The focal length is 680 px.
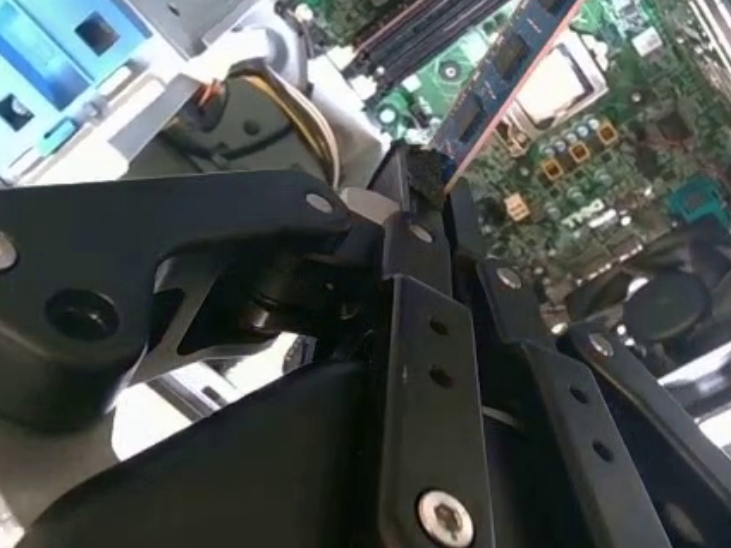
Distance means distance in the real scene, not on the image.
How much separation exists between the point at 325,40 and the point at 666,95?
0.193m

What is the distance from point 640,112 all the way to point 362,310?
0.325 meters

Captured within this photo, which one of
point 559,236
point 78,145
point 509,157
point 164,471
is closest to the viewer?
point 164,471

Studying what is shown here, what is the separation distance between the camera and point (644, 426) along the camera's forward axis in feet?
0.329

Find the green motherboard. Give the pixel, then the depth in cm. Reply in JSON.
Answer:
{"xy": [626, 105], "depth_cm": 37.3}

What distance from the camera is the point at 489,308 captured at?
115 millimetres

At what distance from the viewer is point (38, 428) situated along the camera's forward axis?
0.070 metres

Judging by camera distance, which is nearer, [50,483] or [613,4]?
[50,483]

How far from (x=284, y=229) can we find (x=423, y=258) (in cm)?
2.9

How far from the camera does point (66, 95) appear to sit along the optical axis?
23.0 cm

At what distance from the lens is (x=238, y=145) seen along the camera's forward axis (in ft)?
1.340

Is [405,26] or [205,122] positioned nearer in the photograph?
[405,26]

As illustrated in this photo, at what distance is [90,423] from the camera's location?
0.238ft

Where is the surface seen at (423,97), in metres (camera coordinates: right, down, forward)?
(0.033, -0.100, 0.377)

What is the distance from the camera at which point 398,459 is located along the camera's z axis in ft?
0.221

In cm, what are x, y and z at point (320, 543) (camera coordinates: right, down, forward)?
(-0.4, 2.5, 6.5)

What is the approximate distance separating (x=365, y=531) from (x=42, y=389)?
1.31 inches

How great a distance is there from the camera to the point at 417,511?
64 millimetres
